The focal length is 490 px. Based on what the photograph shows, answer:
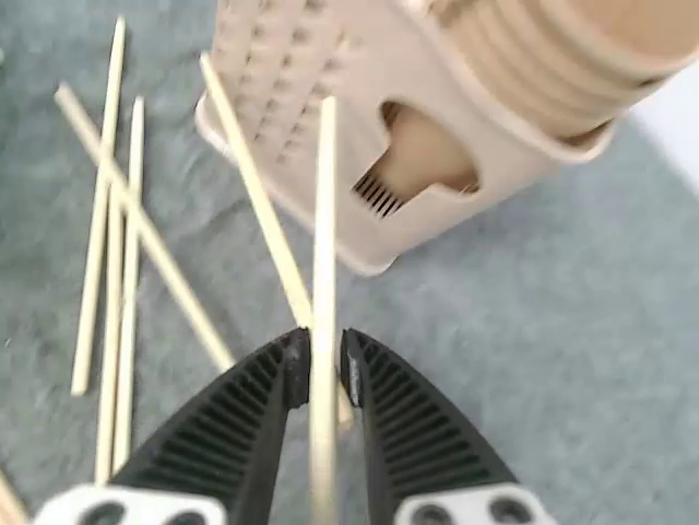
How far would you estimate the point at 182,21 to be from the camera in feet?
0.952

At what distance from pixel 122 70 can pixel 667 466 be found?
0.436 meters

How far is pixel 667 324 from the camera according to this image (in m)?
0.387

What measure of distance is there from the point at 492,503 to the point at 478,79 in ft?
0.394

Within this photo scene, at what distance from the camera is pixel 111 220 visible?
245mm

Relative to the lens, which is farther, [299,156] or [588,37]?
[299,156]

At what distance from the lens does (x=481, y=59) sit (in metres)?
0.146

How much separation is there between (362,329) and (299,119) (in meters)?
0.126

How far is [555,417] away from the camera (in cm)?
32.3

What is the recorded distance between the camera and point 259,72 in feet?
0.690

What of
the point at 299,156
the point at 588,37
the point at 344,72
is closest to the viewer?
the point at 588,37

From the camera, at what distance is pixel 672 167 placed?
0.441m

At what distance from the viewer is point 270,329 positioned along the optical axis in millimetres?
266

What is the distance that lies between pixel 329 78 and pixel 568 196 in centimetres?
25.9

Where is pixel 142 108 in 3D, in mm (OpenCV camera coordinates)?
(-117, -83, 267)

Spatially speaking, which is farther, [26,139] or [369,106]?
[26,139]

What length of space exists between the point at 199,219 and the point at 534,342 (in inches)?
8.99

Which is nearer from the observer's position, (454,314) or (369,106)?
(369,106)

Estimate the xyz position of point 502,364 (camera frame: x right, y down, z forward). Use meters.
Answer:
(0.092, 0.066, 0.318)

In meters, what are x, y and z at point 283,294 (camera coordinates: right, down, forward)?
(-0.043, 0.018, 0.273)

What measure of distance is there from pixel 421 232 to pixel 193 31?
18.5 cm

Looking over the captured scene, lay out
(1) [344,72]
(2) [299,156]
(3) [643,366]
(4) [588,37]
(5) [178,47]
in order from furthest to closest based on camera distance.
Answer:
(3) [643,366]
(5) [178,47]
(2) [299,156]
(1) [344,72]
(4) [588,37]

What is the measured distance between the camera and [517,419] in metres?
0.311
